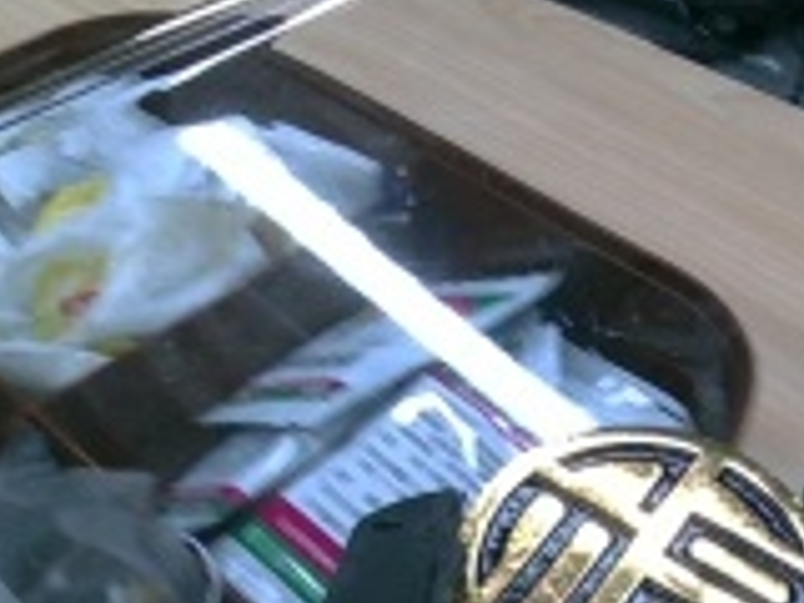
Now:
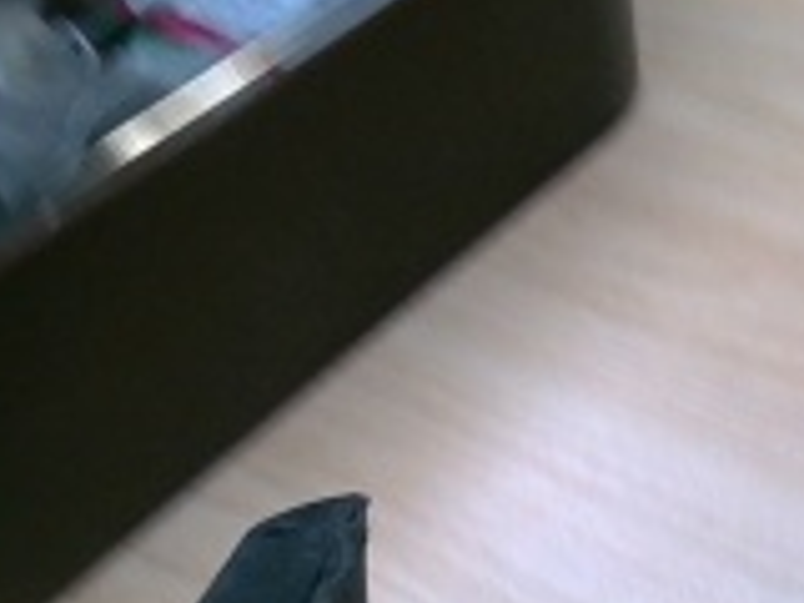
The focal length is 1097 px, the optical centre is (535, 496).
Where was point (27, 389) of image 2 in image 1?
out of view
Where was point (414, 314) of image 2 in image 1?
out of view
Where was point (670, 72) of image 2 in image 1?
hidden
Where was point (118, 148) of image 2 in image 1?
out of view
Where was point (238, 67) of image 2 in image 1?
out of view
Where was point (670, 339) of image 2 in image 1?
out of view
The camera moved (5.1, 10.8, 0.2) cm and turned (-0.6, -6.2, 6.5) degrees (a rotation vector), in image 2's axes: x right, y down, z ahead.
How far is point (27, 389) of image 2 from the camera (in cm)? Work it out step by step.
In image 1: out of view, so can't triangulate
Depth by eye ≈ 17.7 cm
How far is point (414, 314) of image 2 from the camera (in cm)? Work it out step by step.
In image 1: out of view, so can't triangulate
Depth by eye ≈ 23.8 cm
